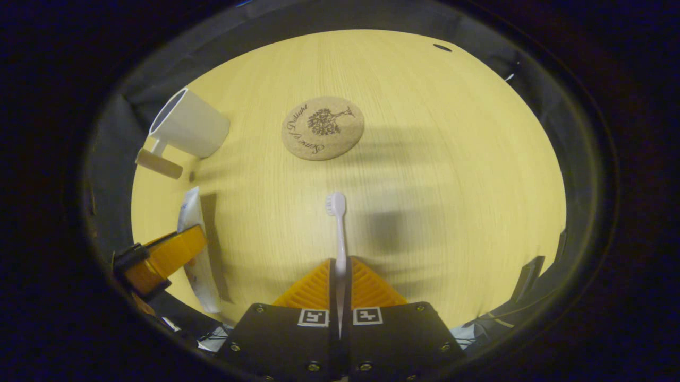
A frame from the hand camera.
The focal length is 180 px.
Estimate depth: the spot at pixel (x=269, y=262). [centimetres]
17.7 cm
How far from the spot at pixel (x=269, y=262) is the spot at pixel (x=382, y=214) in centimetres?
13.6 cm
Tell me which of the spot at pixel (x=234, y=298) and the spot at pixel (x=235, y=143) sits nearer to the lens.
the spot at pixel (x=234, y=298)
